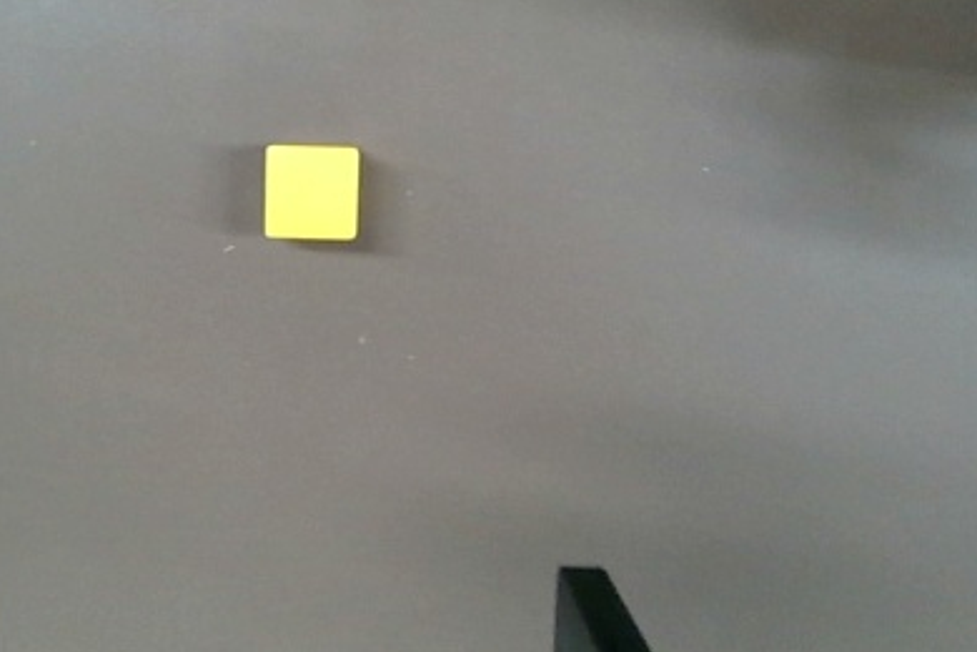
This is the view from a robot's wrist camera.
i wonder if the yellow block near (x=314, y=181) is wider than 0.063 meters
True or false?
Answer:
false
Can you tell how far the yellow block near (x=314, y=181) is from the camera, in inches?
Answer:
20.4 inches
